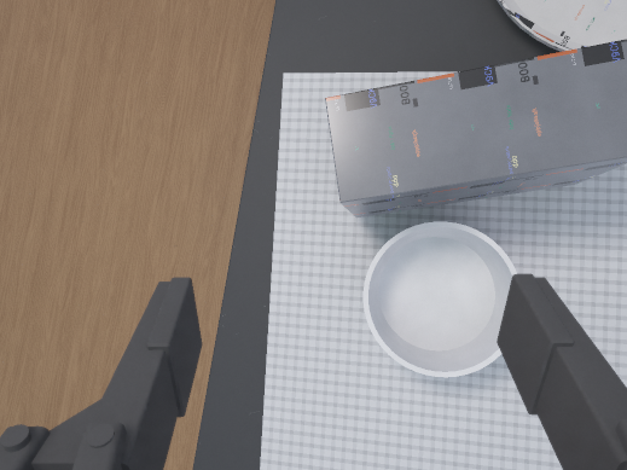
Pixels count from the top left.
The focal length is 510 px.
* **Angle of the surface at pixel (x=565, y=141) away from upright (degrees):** 90
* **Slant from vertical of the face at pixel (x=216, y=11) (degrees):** 90
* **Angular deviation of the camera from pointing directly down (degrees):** 10
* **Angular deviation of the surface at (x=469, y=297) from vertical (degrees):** 90
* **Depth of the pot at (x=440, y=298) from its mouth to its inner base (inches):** 2.5
